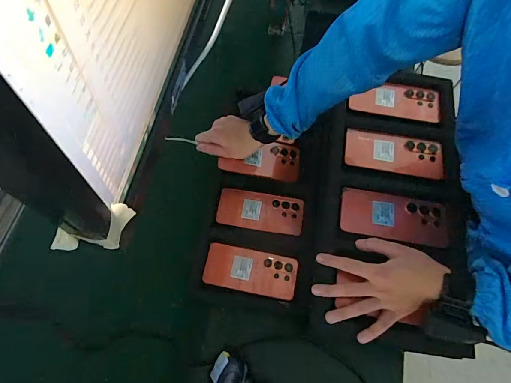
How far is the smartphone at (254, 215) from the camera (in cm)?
67.0
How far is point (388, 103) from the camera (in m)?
0.62
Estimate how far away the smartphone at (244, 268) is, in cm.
63.4
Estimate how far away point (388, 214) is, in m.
0.53
